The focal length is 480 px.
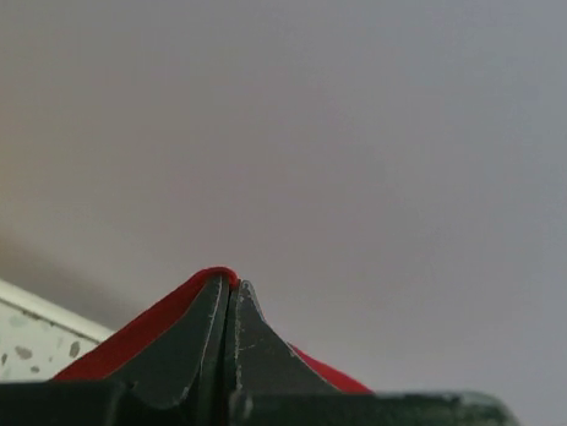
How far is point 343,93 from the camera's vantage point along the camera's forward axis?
1.140ft

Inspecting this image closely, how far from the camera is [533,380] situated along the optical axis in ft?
2.402

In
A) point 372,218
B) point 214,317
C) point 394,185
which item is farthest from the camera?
point 372,218

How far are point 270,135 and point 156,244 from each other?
18.5 centimetres

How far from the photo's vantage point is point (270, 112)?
0.361m

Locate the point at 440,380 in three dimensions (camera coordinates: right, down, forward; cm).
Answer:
(23.6, 25.2, 73.4)

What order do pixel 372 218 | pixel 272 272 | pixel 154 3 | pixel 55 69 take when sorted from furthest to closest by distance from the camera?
pixel 272 272 → pixel 372 218 → pixel 55 69 → pixel 154 3

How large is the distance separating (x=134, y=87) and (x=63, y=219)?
0.602 ft

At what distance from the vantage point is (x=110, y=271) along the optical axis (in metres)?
0.521

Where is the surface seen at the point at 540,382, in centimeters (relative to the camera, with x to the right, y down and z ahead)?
(38.5, 25.4, 73.6)

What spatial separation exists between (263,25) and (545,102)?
0.210 m

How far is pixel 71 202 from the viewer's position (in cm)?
43.7

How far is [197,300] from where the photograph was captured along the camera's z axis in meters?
0.118

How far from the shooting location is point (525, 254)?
0.491m

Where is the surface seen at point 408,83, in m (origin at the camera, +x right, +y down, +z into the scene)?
(0.088, -0.091, 0.341)

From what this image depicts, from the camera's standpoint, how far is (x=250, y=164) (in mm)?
401

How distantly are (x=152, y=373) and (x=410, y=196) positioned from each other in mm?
379

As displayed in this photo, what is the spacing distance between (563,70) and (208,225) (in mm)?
313

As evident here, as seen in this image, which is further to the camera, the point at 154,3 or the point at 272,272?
the point at 272,272

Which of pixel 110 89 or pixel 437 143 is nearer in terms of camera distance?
pixel 110 89

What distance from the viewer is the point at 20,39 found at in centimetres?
31.3

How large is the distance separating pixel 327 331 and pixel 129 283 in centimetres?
25.6

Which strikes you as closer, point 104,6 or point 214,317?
point 214,317
